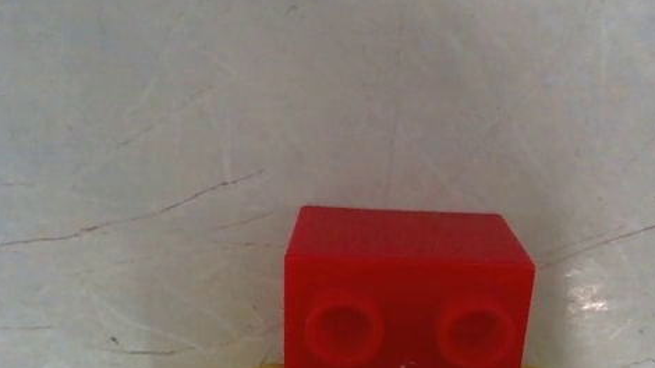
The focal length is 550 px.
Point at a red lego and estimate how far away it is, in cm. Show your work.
Position in the image: (406, 303)
Endpoints: (285, 362), (518, 367)
Size in pixels = sqrt((518 - 285)^2 + (367 - 362)^2) = 233 px
Actual size: about 3.1 cm
Distance from the camera = focal length * actual size / size in pixels = 550 * 3.1 / 233 = 7.3 cm
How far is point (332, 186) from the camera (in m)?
0.08
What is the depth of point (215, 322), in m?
0.09
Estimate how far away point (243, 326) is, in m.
0.09
